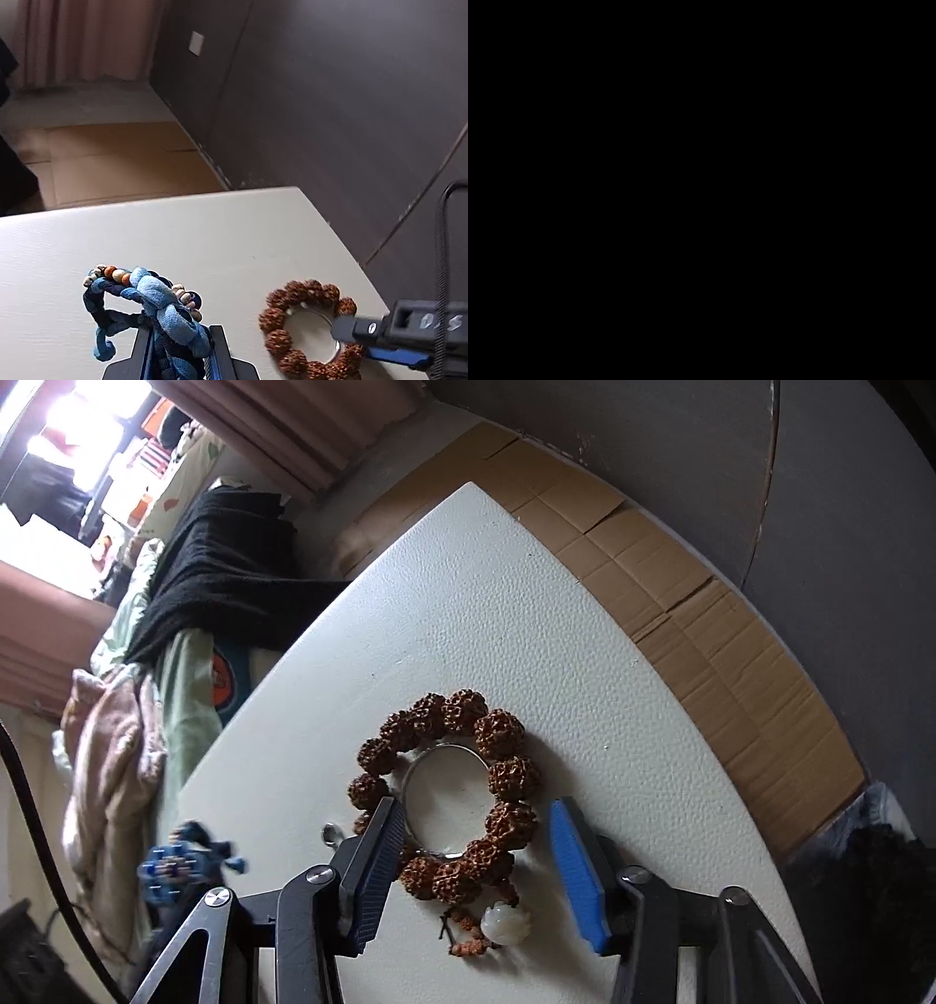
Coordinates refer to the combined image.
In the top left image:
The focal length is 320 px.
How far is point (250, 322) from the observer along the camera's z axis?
0.211 meters

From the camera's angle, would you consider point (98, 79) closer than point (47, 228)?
No

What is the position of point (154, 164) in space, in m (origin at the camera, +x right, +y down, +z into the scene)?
(-0.268, -0.093, 1.073)

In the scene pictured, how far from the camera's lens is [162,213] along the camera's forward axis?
264mm

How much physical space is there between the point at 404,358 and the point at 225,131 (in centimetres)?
97.2

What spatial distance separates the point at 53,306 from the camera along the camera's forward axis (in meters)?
0.167

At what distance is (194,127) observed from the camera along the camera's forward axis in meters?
1.265

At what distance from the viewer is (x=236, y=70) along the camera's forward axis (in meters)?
1.004

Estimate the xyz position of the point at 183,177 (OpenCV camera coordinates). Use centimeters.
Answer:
(-16.7, -4.5, 106.7)

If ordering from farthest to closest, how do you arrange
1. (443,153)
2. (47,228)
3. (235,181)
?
(235,181), (443,153), (47,228)

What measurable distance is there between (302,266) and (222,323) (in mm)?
99

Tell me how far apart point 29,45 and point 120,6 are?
0.427 m

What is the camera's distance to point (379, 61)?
1.965 ft

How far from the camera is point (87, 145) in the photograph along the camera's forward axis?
104.7 centimetres

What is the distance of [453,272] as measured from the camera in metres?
0.484

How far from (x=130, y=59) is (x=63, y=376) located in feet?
4.998

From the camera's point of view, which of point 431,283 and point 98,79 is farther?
point 98,79
